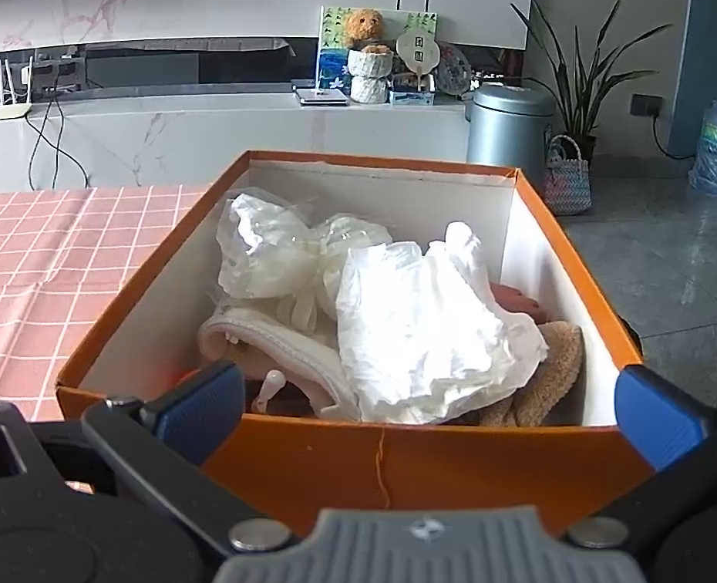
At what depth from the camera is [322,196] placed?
0.427m

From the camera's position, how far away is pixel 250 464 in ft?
0.593

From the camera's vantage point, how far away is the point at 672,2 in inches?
71.43

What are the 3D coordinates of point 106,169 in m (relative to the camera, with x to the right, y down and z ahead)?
(-0.744, -0.336, 1.555)

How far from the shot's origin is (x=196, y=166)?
160.4 centimetres

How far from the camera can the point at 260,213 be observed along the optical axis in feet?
0.979

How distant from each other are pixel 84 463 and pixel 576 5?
2161 millimetres

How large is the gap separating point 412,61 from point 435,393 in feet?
5.461

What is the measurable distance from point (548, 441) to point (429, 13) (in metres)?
1.847

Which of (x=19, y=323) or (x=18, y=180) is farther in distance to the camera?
(x=18, y=180)

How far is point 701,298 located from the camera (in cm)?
127.0

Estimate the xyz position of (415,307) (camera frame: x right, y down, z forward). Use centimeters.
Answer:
(2.7, 0.8, 27.8)

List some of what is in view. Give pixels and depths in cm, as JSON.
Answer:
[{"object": "box", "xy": [410, 452], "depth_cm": 17.5}]

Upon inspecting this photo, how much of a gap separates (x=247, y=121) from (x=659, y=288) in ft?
3.956

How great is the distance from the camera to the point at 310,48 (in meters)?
1.735

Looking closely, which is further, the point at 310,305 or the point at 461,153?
the point at 461,153

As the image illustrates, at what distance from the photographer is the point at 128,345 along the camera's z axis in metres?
0.233

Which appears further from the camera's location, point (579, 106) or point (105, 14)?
point (579, 106)
